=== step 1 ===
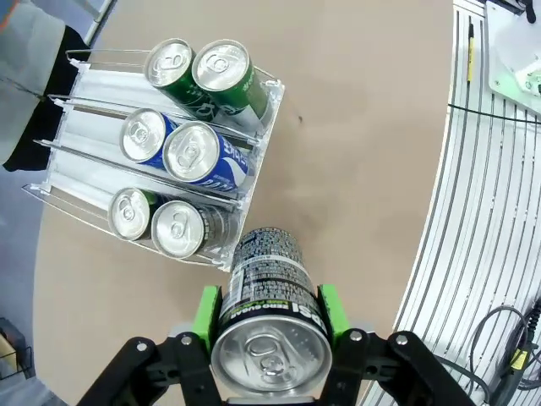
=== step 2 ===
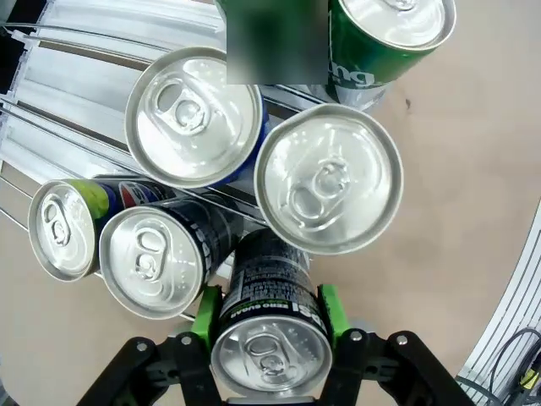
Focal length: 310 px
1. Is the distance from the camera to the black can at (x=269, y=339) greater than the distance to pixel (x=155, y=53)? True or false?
False
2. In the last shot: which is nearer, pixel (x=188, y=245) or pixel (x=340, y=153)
Pixel (x=340, y=153)
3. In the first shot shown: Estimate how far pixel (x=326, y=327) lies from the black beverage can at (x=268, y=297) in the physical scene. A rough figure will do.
About 3 centimetres
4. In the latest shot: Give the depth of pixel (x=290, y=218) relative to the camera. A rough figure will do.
About 10 centimetres
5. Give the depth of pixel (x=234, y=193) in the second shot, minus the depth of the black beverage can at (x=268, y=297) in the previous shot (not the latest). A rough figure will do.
12 centimetres
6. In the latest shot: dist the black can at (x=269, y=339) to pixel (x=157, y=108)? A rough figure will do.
About 10 centimetres
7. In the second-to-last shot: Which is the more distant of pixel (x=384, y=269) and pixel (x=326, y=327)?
Pixel (x=384, y=269)
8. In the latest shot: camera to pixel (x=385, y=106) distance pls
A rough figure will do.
About 23 centimetres
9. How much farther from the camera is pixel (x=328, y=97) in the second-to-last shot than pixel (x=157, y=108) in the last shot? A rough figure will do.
27 centimetres
